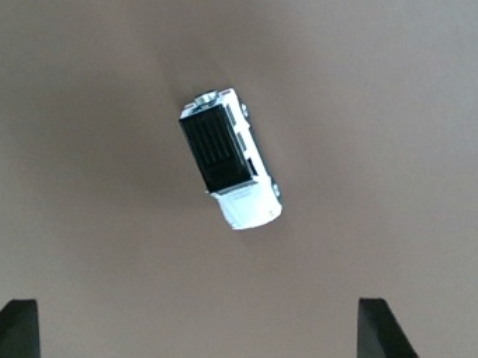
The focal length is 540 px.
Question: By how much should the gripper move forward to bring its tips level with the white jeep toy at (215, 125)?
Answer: About 0.266m.

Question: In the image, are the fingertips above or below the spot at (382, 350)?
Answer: Above.

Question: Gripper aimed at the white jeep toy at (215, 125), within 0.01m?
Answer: No.

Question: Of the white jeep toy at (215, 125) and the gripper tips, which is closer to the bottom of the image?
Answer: The gripper tips.

